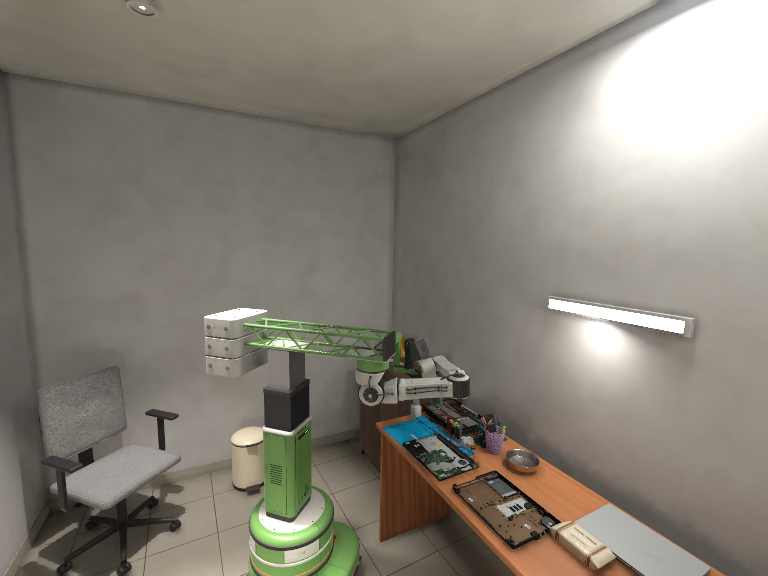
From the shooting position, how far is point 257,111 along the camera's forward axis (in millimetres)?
2563

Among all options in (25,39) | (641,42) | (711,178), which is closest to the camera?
(711,178)

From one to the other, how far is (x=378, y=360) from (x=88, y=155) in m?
2.27

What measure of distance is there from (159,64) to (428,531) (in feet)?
10.17

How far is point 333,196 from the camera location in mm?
2967

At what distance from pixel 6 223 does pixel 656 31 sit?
3.24 meters

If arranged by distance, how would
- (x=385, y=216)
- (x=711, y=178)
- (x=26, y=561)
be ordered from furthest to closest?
1. (x=385, y=216)
2. (x=26, y=561)
3. (x=711, y=178)

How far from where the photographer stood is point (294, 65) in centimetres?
188.7

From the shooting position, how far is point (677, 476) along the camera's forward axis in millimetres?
1355

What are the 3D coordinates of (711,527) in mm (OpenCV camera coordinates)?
(1157, 846, 1269)

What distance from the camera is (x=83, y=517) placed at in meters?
2.31

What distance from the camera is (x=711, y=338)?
49.17 inches

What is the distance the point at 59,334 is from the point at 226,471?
1496mm

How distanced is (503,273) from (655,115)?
0.98 m

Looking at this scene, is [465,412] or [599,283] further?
[465,412]

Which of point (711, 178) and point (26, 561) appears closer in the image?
point (711, 178)

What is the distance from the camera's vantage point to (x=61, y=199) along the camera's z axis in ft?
7.21

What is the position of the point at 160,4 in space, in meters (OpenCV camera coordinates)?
(-0.883, -1.120, 1.419)

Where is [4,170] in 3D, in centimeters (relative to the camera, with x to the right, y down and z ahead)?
(-210.0, -65.0, 198.8)

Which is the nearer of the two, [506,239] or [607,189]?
[607,189]

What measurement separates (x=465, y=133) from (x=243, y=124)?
1.58 m

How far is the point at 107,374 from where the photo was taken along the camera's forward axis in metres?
2.22

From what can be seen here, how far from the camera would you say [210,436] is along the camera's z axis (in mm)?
2748
